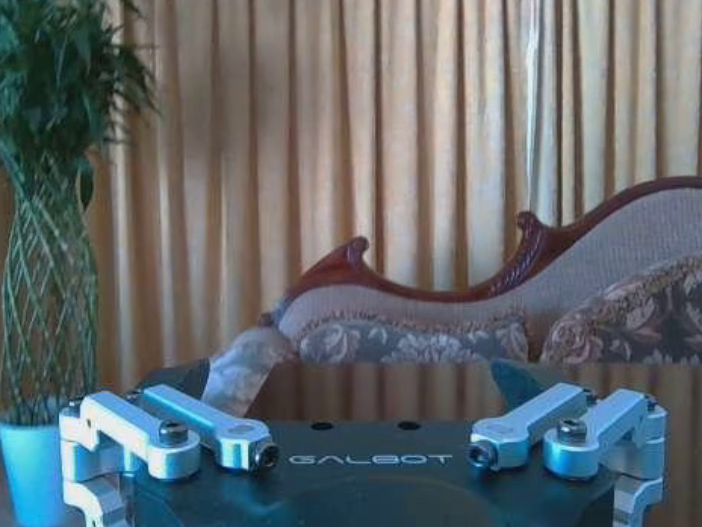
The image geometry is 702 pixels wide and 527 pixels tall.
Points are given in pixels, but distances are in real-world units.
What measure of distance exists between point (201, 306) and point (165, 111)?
2.831 ft

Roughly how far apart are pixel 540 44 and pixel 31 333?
219.2cm

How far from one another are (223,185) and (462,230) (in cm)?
104.0

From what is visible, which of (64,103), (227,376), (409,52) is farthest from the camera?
(409,52)

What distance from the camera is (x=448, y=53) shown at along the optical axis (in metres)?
2.44

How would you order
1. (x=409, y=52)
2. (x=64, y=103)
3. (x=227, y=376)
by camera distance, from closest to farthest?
(x=227, y=376), (x=64, y=103), (x=409, y=52)

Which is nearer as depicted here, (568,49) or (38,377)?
(38,377)

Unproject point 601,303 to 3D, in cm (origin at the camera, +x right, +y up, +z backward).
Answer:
(72.7, -11.5, -177.5)

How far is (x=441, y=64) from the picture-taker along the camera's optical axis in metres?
2.44

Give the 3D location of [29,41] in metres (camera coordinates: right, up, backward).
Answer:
(-0.963, 0.663, -1.697)

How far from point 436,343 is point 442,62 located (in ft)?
4.12

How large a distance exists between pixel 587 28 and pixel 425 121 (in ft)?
2.51

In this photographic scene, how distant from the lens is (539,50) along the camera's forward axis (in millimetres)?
2427

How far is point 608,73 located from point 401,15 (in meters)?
0.89

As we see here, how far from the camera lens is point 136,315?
101.69 inches

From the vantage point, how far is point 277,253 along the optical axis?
258.1 centimetres

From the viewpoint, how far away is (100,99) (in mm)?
1797

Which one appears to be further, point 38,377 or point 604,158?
point 604,158

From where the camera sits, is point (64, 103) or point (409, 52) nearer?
point (64, 103)

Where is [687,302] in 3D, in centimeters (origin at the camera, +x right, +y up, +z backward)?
(94.3, -10.7, -171.8)

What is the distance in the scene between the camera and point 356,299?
1.94 meters

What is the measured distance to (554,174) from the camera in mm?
2489

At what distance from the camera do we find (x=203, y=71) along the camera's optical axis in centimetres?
247.5
